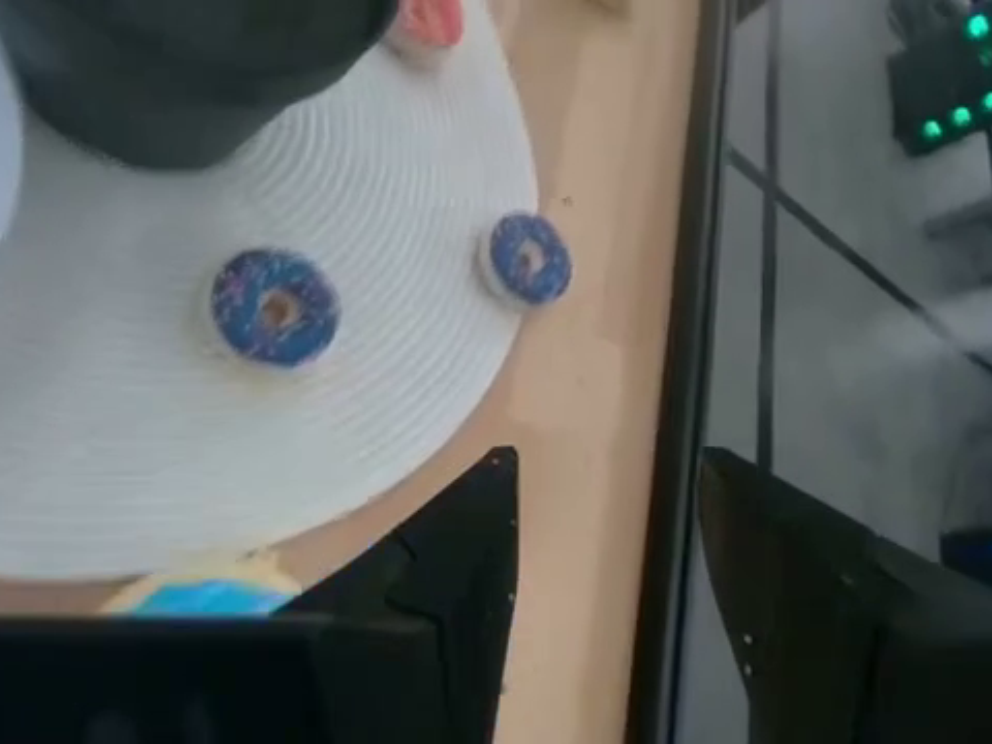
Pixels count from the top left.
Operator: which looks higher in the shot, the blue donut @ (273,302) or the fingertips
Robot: the blue donut @ (273,302)
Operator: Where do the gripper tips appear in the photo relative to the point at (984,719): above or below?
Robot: above
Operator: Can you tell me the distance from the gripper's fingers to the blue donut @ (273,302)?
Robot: 17.8 centimetres
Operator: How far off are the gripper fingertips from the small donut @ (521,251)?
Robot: 23.2 centimetres
